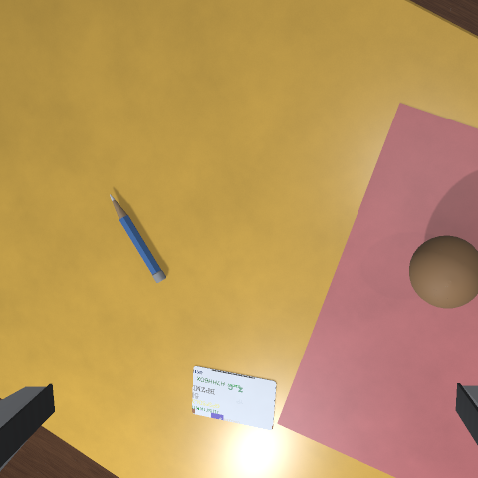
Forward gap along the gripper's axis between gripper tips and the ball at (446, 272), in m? ~0.244 meters
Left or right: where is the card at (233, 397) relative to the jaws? Left
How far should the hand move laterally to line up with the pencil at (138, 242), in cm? 14.2 centimeters left
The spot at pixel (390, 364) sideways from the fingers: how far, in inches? 3.6 inches right
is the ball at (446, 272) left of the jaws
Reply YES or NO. NO
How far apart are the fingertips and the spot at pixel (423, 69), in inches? ~13.3 inches
